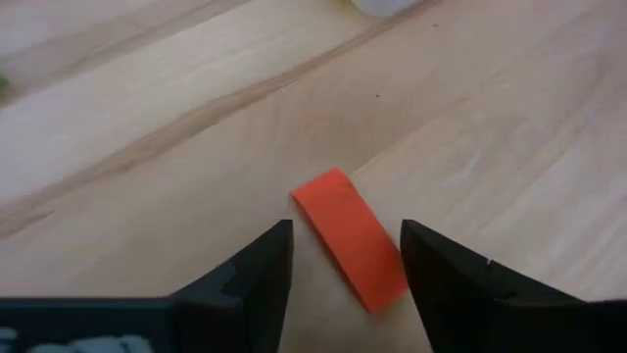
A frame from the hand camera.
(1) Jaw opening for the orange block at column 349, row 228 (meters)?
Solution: Just about 0.019 meters.
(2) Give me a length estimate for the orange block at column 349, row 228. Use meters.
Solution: Somewhere around 0.048 meters.
